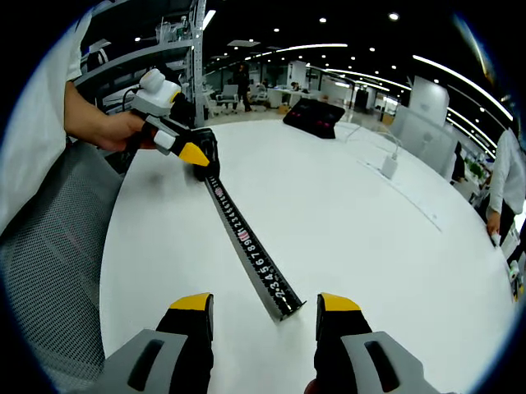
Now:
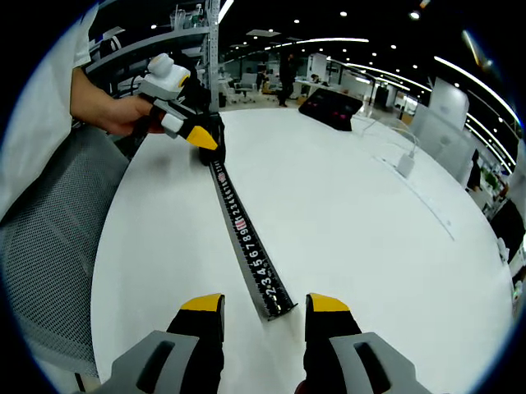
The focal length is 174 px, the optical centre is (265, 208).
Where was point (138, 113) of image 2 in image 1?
[130, 130]
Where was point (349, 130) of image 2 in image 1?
[333, 137]
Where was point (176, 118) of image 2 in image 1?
[168, 135]
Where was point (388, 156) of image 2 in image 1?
[372, 160]
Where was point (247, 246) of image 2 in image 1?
[253, 255]
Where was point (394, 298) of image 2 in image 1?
[390, 289]
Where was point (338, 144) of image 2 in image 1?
[324, 152]
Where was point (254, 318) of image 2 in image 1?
[266, 318]
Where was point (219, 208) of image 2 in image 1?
[220, 222]
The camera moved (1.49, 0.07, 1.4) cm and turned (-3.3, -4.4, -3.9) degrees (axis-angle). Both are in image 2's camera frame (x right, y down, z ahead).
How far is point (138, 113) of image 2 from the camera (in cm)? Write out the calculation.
In image 1: (130, 130)
Lens distortion: too large to triangulate
Depth ≈ 19.3 cm
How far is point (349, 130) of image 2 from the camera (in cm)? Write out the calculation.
In image 1: (333, 137)
Lens distortion: too large to triangulate
Depth ≈ 49.6 cm
